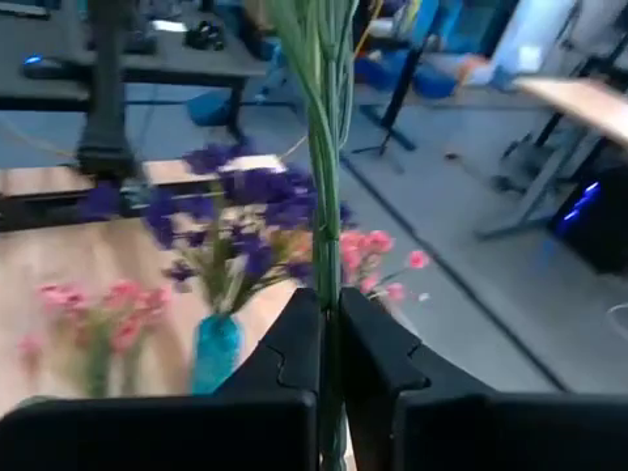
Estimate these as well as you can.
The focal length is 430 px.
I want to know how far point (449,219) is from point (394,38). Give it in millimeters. Approx. 1243 millimeters.
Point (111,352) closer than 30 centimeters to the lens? No.
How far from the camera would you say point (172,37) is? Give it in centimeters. Approx. 114 centimeters.
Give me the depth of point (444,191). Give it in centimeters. Approx. 309 centimeters.
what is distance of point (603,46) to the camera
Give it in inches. Approx. 128 inches.
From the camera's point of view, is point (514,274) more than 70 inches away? Yes.
